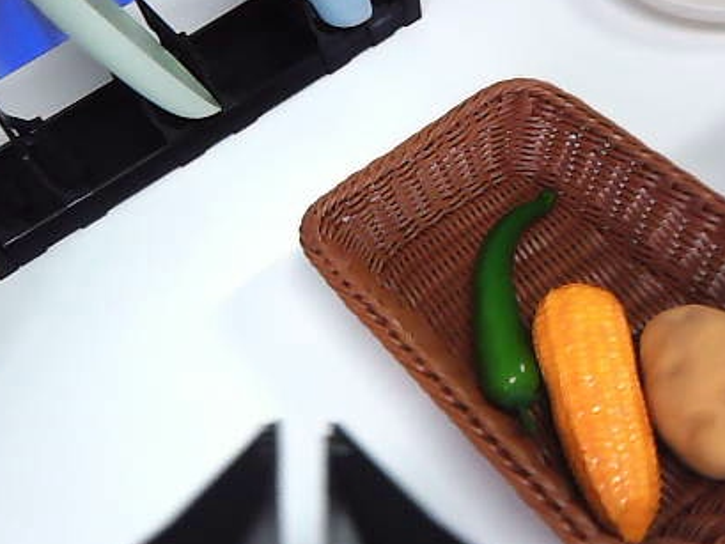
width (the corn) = 1.6 inches
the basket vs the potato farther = the basket
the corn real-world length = 5.1 inches
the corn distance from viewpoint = 16.3 inches
